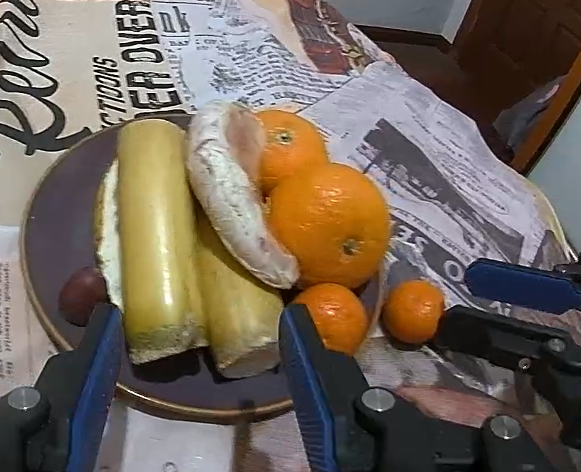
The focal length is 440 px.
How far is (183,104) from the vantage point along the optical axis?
1.082 feet

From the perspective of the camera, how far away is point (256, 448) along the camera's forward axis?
0.567 ft

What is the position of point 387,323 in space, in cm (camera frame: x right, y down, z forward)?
(5.3, 4.7, 22.9)

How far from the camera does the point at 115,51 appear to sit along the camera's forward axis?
0.365 meters

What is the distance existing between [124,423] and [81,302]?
5.5cm

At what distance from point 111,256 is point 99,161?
0.070 meters

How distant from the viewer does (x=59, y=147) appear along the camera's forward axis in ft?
0.818

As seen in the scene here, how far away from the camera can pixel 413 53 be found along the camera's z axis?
2068 mm

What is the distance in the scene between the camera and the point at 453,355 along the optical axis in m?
0.237

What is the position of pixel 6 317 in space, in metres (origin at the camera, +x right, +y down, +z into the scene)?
(-0.127, 0.040, 0.168)

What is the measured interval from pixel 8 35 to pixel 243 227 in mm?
317

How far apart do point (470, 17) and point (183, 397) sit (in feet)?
7.922

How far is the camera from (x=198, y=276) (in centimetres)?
18.1

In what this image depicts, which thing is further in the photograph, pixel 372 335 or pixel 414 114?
pixel 414 114

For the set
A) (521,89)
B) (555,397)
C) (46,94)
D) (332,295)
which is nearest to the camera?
(555,397)

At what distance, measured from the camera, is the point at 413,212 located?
30.5cm

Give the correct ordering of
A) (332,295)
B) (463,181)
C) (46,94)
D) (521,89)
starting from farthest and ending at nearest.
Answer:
(521,89), (463,181), (46,94), (332,295)

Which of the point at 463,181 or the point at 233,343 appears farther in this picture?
the point at 463,181

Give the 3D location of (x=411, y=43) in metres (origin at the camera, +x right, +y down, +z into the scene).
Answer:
(0.690, -1.003, 2.154)

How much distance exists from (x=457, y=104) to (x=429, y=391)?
6.210 feet

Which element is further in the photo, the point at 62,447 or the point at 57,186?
the point at 57,186

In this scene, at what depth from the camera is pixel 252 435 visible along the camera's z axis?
0.176 metres

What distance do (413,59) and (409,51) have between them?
0.323ft
